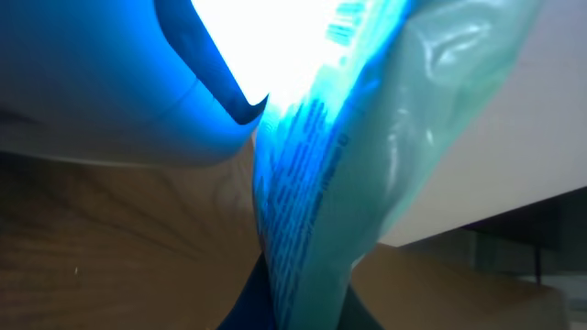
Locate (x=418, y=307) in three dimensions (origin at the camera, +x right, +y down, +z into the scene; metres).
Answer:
(0.302, 0.340, 0.698)

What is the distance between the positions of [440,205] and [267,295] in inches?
17.35

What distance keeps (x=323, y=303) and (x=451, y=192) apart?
38.2 cm

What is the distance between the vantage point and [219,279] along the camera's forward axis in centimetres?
44.1

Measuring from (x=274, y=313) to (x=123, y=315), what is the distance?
0.175 metres

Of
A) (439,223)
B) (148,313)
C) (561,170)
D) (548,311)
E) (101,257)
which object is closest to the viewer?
(101,257)

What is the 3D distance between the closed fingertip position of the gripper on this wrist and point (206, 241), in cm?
25.7

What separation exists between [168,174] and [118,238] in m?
0.052

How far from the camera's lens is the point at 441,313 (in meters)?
0.685

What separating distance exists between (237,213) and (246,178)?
0.054m

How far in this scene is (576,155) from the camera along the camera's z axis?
248 millimetres

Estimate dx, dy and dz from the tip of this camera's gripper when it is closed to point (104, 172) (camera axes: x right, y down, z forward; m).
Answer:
(-0.086, -0.031, 0.042)

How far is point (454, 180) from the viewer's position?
13.88 inches

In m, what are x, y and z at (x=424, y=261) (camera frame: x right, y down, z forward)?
(0.349, 0.256, 0.773)

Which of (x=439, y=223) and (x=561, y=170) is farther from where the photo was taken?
(x=439, y=223)

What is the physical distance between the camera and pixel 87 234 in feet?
0.443

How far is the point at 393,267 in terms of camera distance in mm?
761

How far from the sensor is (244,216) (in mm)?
511

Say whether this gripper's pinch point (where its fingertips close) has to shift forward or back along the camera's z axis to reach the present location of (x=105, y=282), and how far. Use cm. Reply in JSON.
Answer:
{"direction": "forward", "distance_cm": 6.3}

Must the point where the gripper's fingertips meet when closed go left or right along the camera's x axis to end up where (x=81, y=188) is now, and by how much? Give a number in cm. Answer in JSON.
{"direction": "left", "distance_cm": 8.8}

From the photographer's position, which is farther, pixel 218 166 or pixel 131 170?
pixel 218 166

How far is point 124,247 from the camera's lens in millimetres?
168

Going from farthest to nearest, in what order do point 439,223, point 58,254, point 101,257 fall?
1. point 439,223
2. point 101,257
3. point 58,254

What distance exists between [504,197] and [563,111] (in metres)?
0.184

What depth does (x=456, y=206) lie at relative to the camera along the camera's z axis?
1.399 feet

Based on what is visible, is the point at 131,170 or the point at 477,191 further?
the point at 477,191

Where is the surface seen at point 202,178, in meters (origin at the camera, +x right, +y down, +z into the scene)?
(-0.078, 0.013, 0.263)
